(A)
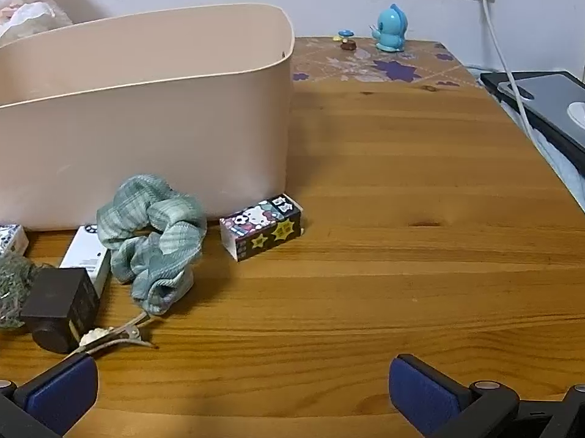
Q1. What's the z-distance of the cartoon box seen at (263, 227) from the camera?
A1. About 29.0 cm.

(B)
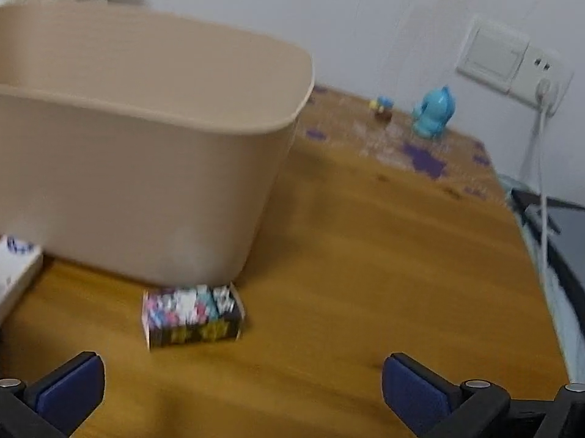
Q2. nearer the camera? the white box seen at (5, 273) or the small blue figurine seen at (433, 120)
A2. The white box.

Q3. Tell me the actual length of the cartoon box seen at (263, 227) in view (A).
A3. About 5.8 cm.

